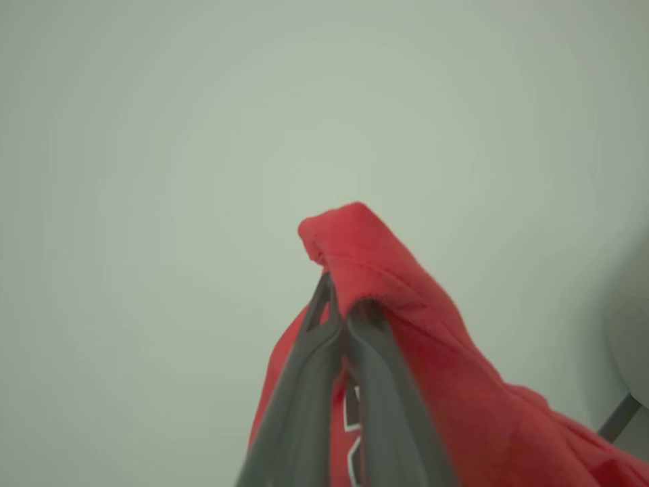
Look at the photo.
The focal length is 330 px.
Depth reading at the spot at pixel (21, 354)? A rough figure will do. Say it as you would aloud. thirty-six centimetres
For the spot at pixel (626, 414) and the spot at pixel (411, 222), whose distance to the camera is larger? the spot at pixel (626, 414)
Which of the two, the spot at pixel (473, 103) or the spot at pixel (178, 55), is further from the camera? the spot at pixel (473, 103)
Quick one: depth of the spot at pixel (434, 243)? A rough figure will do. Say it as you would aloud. forty-nine centimetres
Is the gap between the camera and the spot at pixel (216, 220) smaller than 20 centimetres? no
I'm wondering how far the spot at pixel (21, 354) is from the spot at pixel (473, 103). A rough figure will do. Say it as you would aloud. sixty-seven centimetres
